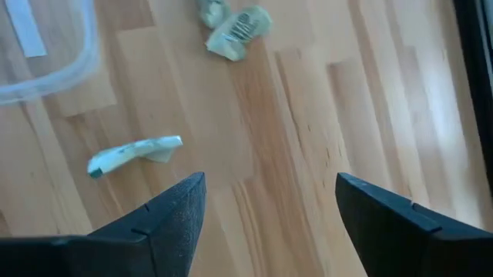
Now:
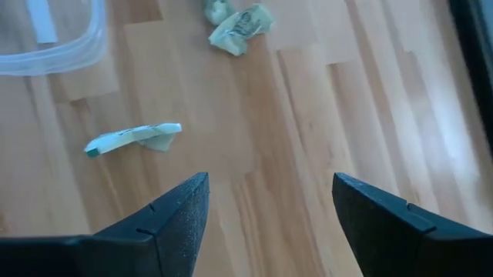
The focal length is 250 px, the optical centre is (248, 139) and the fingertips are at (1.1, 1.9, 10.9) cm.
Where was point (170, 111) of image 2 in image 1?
[170, 124]
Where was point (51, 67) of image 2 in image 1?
[45, 90]
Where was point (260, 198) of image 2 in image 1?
[260, 201]
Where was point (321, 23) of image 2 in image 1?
[320, 20]
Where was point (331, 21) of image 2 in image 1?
[331, 17]
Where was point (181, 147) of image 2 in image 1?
[183, 158]
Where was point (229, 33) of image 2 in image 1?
[226, 37]
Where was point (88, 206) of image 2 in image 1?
[95, 221]
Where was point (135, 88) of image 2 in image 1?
[132, 101]
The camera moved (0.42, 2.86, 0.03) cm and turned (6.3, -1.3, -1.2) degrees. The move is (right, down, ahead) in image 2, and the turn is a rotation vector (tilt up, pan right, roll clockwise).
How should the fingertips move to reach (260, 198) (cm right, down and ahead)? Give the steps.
Same point in image 1: (260, 201)
Lens distortion: small
Corrected for the turn = (260, 201) rotated by (-6.3, 1.3, 1.2) degrees = (265, 232)
Shift in y = 232 - 198 = 34 px
Pixels from centre = 232 - 139 = 93 px
Depth = (focal length * move down - pixels from centre * move ahead) / shift = (250 * 2.86 - 93 * 0.03) / 34 = (715 - 2.79) / 34 = 712.21 / 34 = 20.9 cm
Right of the camera = (x - centre x) * depth / focal length = (260 - 248) * 20.9 / 250 = 1.0 cm
Down from the camera = (y - centre y) * depth / focal length = (198 - 139) * 20.9 / 250 = 4.9 cm
Offset = (right, down, depth) - fingertips = (1.0, 4.9, 20.9) - (1.1, 1.9, 10.9) = (-0.1, 3.0, 10.0) cm
Between the fingers? no
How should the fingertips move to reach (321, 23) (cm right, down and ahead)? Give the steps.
Same point in image 1: (320, 20)
Lens distortion: small
Corrected for the turn = (320, 20) rotated by (-6.3, 1.3, 1.2) degrees = (325, 53)
Shift in y = 53 - 23 = 30 px
Pixels from centre = 53 - 139 = -86 px
Depth = (focal length * move down - pixels from centre * move ahead) / shift = (250 * 2.86 - (-86) * 0.03) / 30 = (715 - (-2.58)) / 30 = 717.58 / 30 = 23.9 cm
Right of the camera = (x - centre x) * depth / focal length = (321 - 248) * 23.9 / 250 = 7.0 cm
Down from the camera = (y - centre y) * depth / focal length = (23 - 139) * 23.9 / 250 = -11.1 cm
Offset = (right, down, depth) - fingertips = (7.0, -11.1, 23.9) - (1.1, 1.9, 10.9) = (5.9, -13.0, 13.0) cm
Between the fingers? no
